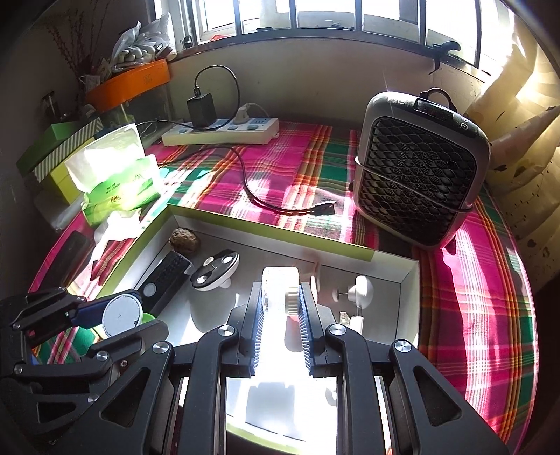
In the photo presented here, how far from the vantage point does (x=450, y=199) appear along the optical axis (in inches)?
5.08

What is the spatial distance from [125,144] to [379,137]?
32.3 centimetres

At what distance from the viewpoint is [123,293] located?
119 millimetres

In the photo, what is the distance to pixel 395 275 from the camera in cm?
15.8

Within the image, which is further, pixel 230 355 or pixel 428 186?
pixel 428 186

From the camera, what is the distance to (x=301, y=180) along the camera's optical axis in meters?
0.270

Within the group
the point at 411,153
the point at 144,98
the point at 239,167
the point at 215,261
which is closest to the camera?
the point at 411,153

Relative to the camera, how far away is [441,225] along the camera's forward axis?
0.479 ft

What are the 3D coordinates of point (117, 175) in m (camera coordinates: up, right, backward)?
(0.090, -0.244, -0.251)

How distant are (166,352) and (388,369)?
84 mm

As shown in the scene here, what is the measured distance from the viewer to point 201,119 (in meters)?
0.365

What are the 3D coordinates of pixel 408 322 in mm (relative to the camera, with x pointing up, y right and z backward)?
(-62, 92, -122)

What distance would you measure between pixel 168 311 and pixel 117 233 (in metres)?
0.133

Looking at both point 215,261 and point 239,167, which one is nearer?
point 215,261

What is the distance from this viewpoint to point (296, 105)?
440mm

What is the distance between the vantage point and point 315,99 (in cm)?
41.5

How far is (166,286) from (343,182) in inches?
9.23
